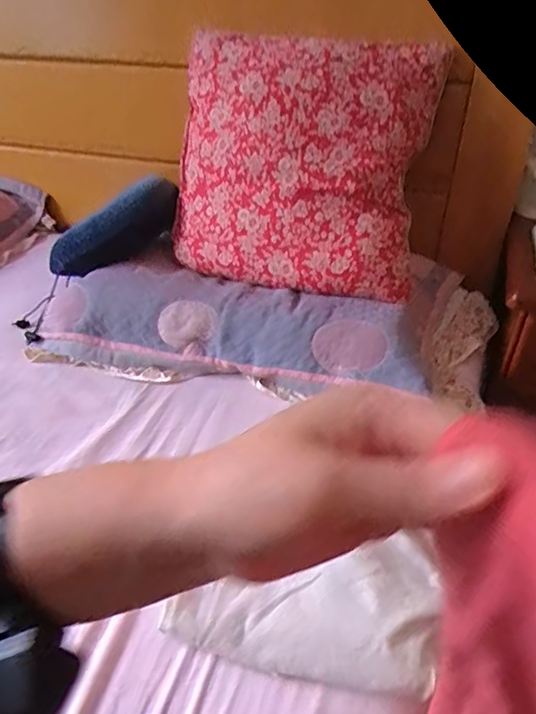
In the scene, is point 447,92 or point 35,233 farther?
point 35,233

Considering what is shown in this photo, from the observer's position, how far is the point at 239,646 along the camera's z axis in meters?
0.527

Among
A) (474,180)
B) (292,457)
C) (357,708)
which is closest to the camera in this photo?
(292,457)

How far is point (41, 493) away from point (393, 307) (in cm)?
69.5

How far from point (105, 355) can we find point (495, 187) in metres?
0.766

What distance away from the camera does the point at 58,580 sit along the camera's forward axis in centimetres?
22.8

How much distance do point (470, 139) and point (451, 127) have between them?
0.045 metres

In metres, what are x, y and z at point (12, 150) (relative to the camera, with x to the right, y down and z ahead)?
(-0.666, -0.539, 1.386)

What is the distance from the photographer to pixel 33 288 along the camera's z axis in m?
1.061

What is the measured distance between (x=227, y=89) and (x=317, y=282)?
37.0 cm

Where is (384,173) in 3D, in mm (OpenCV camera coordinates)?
(189, -297, 860)

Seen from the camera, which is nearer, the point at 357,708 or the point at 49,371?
the point at 357,708

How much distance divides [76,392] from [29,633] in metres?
0.715

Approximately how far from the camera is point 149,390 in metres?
0.878

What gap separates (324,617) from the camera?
533 mm

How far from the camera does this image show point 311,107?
862mm

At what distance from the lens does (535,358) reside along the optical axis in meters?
0.836

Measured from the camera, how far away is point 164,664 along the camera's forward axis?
532mm

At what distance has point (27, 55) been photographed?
110.2 centimetres

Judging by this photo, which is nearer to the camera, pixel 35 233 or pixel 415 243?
pixel 415 243

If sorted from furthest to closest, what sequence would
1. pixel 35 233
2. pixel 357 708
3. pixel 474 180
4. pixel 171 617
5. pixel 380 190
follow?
pixel 35 233 → pixel 474 180 → pixel 380 190 → pixel 171 617 → pixel 357 708

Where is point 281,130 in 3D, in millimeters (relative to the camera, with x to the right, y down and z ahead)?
(21, -370, 868)

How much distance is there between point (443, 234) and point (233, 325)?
1.506ft
